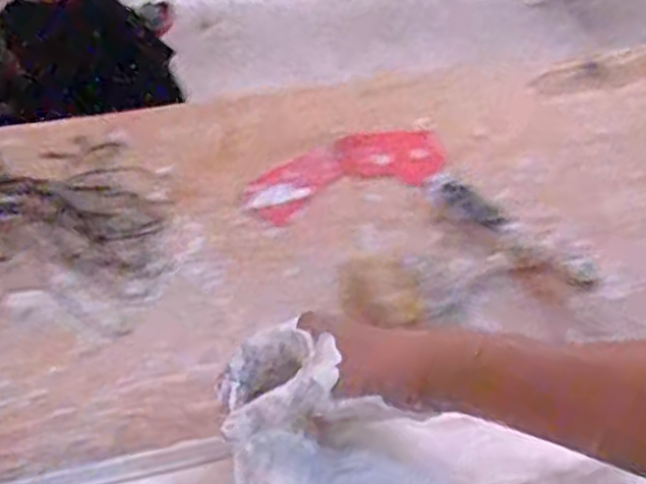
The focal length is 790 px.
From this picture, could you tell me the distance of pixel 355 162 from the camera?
0.78 meters

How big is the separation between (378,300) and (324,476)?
0.20 metres

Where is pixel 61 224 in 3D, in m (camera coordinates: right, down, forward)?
(-0.234, -0.016, 0.723)

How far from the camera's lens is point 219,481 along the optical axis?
0.53 meters

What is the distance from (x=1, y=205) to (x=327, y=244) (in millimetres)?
297

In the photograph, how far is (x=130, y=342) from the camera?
66.2 centimetres

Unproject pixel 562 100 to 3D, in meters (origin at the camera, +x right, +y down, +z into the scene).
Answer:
(0.259, -0.154, 0.847)

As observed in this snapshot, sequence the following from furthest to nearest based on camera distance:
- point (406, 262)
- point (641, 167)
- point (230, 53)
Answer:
point (230, 53), point (641, 167), point (406, 262)

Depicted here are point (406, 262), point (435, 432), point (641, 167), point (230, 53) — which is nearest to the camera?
point (435, 432)

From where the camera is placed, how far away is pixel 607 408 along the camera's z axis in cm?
44.7

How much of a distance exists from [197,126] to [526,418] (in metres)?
0.48

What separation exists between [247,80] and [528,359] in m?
1.79

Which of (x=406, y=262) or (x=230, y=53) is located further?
(x=230, y=53)

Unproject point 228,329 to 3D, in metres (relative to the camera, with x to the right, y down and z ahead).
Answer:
(-0.079, 0.073, 0.665)

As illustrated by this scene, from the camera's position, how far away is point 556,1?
215.7 cm

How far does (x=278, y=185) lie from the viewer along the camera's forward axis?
76.1 cm

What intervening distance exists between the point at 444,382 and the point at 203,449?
0.18 metres

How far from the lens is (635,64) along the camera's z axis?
0.90 metres

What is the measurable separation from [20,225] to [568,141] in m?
0.54

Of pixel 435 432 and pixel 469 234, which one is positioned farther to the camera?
pixel 469 234

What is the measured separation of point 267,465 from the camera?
0.49 m

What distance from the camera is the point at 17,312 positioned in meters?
0.68
